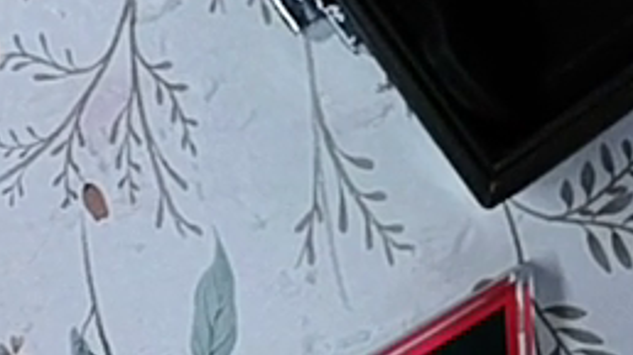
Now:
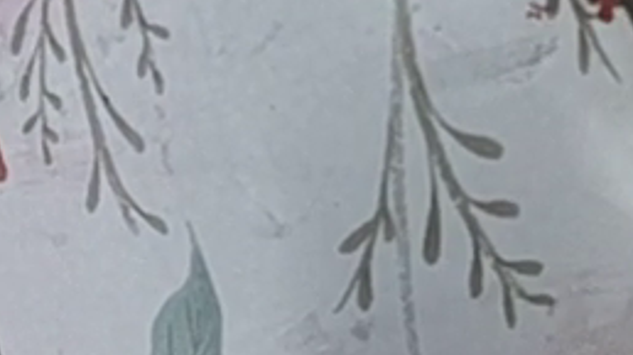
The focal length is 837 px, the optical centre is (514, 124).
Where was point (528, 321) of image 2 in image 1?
[401, 261]
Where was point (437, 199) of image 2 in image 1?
[343, 195]
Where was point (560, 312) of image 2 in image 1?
[418, 253]
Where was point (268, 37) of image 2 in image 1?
[249, 119]
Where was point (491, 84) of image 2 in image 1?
[364, 129]
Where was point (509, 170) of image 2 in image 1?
[378, 174]
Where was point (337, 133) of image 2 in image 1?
[288, 166]
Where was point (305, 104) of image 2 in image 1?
[271, 152]
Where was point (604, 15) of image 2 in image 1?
hidden
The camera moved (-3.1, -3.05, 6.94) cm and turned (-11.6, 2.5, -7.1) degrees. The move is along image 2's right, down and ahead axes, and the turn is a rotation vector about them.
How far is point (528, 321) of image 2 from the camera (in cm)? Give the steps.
Same point in image 1: (401, 261)
Lens distortion: small
Corrected for the turn = (401, 261) rotated by (11.6, -2.5, 7.1) degrees = (359, 74)
Parallax in y = 74 - 321 = -247 px
Pixels from centre = 74 - 124 = -50 px
Depth = (focal length * move down - pixels from centre * move ahead) / parallax = (837 * (-3.05) - (-50) * 6.94) / (-247) = (-2552.85 - (-347)) / (-247) = -2205.85 / (-247) = 8.9 cm
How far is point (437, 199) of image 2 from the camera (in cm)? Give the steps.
Same point in image 1: (343, 195)
Lens distortion: small
Corrected for the turn = (343, 195) rotated by (11.6, -2.5, 7.1) degrees = (306, 1)
Parallax in y = 1 - 199 = -198 px
Pixels from centre = 1 - 124 = -123 px
Depth = (focal length * move down - pixels from centre * move ahead) / parallax = (837 * (-3.05) - (-123) * 6.94) / (-198) = (-2552.85 - (-853.62)) / (-198) = -1699.23 / (-198) = 8.6 cm
